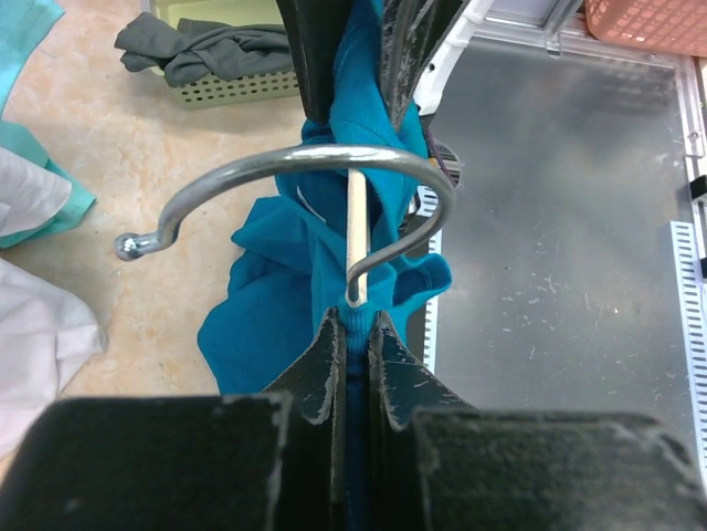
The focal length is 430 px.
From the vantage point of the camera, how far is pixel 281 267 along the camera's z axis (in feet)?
1.76

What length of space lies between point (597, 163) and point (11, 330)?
756mm

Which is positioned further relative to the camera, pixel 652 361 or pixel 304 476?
pixel 652 361

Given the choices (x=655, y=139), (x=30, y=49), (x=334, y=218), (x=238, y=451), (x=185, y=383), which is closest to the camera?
(x=238, y=451)

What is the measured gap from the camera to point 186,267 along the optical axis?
542 mm

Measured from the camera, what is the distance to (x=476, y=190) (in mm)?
611

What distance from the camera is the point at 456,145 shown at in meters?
0.63

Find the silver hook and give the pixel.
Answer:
(298, 166)

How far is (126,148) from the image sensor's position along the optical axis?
581 millimetres

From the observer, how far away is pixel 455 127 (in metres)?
0.64

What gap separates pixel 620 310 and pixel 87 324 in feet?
2.13

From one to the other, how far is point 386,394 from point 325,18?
0.451 feet

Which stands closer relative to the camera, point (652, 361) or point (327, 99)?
point (327, 99)

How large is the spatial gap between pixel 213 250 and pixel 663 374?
605 mm

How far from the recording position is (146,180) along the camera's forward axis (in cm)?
57.0

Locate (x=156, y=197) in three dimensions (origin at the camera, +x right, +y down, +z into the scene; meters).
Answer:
(-0.267, -0.090, 0.565)

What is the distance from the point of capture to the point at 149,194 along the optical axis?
1.855ft

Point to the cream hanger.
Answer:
[356, 216]

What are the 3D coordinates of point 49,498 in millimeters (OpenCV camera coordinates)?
(-22, 16, 30)
